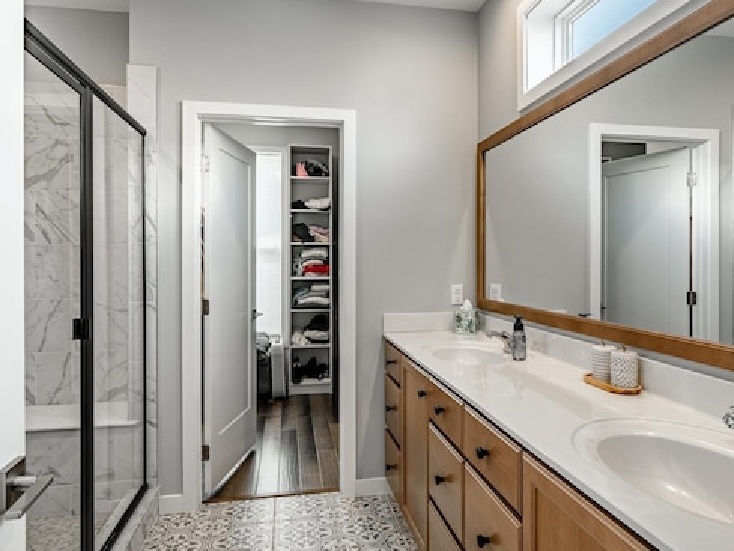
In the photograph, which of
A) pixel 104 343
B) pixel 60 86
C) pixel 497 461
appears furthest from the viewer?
pixel 104 343

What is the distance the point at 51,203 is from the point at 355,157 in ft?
4.76

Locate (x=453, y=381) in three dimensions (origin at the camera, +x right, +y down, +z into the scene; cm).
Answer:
(29, 36, 162)

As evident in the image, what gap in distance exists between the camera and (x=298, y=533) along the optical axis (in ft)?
7.55

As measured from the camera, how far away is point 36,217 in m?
1.52

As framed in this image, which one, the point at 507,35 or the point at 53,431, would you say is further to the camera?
the point at 507,35

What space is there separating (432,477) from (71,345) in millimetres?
1389

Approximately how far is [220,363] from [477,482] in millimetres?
1790

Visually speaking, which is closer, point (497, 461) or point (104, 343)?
point (497, 461)

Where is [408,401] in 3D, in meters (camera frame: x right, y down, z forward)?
(0.19, 0.56, 2.16)

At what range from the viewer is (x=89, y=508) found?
1.81m

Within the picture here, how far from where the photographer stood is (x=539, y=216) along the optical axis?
7.15ft

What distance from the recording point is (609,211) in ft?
5.66

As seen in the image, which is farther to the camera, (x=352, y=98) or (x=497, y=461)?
(x=352, y=98)

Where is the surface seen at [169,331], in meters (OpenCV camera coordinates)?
(-1.01, 0.29, 2.50)

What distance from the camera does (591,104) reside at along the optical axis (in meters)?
1.76

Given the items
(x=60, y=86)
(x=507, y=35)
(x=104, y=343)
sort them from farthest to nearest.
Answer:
(x=507, y=35), (x=104, y=343), (x=60, y=86)

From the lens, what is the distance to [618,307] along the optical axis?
5.44ft

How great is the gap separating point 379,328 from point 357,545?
3.45 ft

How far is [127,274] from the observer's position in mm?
2237

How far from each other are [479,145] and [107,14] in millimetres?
2227

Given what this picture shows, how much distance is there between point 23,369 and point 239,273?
234cm

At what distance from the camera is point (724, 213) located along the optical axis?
124 cm
